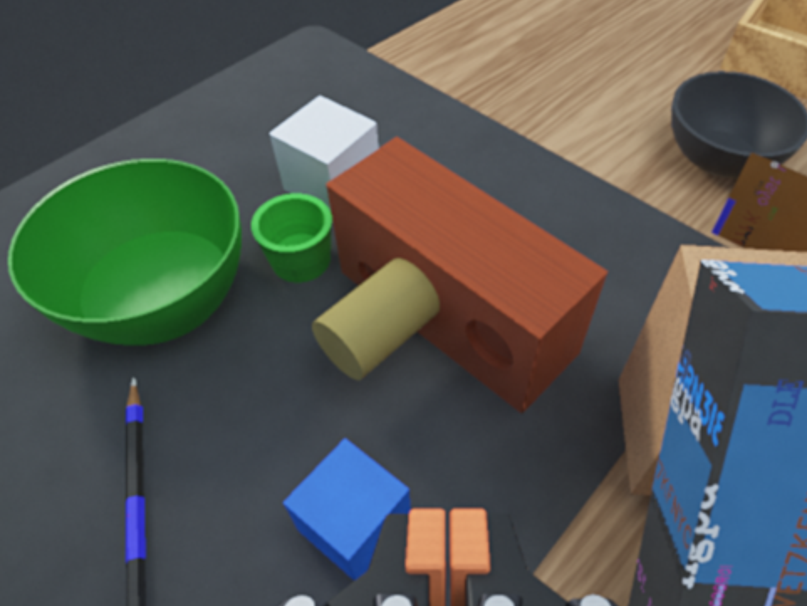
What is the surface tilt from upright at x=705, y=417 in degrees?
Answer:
Approximately 0 deg.
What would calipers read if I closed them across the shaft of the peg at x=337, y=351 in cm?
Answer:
Approximately 3.7 cm.
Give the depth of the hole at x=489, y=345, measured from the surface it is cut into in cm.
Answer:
Approximately 0.8 cm.
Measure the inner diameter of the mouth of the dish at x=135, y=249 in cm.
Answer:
Approximately 11.5 cm.
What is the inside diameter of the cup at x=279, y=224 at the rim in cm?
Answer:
Approximately 3.9 cm.
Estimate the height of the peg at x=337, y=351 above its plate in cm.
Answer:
Approximately 5.5 cm.
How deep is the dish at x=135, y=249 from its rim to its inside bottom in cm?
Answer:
Approximately 4.4 cm.
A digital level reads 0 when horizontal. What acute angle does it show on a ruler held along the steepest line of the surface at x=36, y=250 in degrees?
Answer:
Approximately 77 deg.
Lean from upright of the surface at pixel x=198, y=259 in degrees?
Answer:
Approximately 90 deg.
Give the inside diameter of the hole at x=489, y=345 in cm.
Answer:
Approximately 3.1 cm.
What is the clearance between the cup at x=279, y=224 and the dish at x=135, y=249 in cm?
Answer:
Approximately 0.6 cm.
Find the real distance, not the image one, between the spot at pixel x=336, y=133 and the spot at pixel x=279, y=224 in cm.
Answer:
Approximately 6.7 cm.
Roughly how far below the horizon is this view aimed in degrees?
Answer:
Approximately 53 deg.
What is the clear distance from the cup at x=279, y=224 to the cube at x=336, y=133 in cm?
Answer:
Approximately 1.8 cm.
